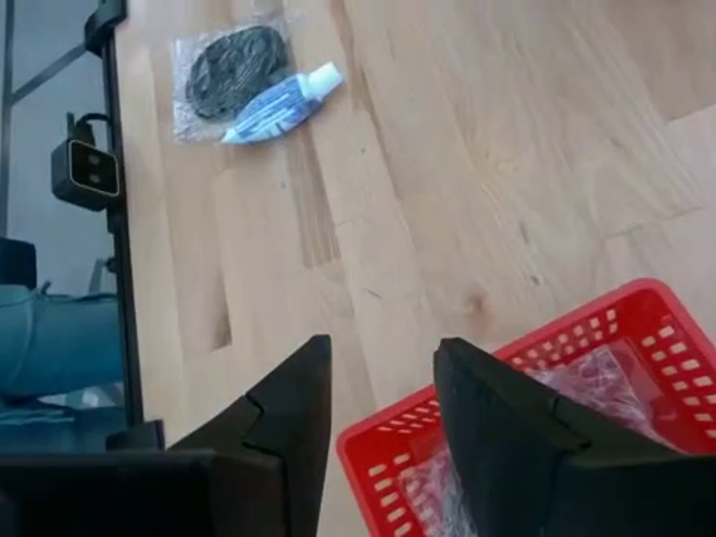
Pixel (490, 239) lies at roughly 10.6 inches from the camera.
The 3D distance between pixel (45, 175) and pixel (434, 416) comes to 79.1 inches.
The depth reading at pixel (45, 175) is 69.8 inches.
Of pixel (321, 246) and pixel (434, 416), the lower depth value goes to pixel (434, 416).
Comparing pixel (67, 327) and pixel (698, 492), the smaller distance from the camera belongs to pixel (698, 492).
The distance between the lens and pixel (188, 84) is 15.6 inches.
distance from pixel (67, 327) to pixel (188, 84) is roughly 16.1 inches
